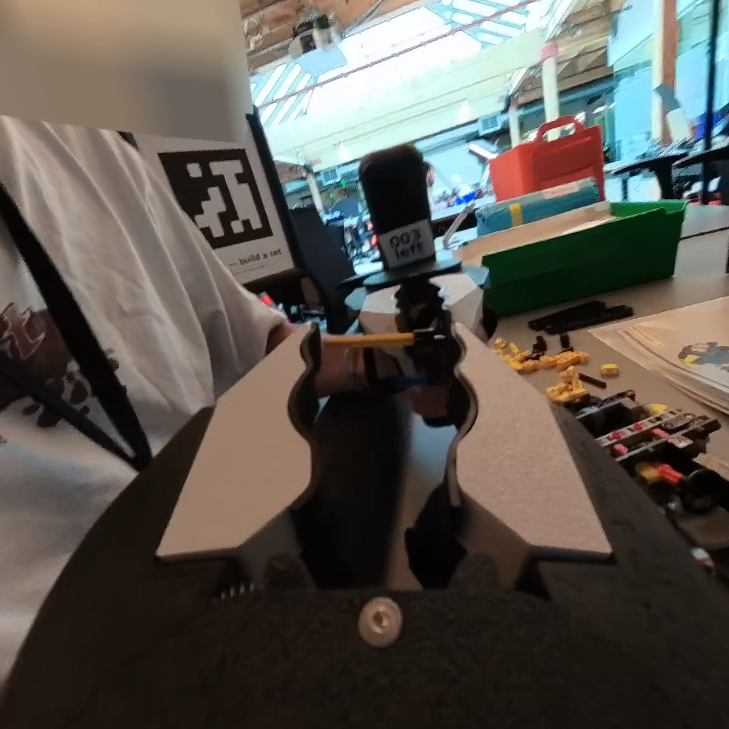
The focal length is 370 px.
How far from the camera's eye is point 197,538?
6.6cm

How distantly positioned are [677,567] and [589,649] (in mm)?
24

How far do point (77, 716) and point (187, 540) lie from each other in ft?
0.08

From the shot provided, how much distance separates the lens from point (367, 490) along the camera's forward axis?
0.892 ft

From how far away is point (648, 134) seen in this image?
4.25 metres

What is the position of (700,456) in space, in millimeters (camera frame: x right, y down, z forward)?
(178, 48, 187)

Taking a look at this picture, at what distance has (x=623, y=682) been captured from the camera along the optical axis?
4.2cm

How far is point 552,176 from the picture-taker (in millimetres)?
1269

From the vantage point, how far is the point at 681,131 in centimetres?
269.3

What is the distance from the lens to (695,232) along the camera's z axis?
2.226 ft

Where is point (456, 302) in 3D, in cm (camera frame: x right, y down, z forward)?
(4.5, -3.0, 17.9)

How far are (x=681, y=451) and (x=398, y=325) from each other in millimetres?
166

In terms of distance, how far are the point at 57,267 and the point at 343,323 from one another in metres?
1.28

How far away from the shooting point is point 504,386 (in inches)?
3.80

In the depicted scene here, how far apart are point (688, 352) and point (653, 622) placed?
39.3cm

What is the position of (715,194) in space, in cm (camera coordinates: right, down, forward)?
(234.6, -113.6, 234.7)

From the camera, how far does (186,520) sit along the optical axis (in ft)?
0.23

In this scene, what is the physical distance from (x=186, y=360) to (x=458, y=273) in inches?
9.51
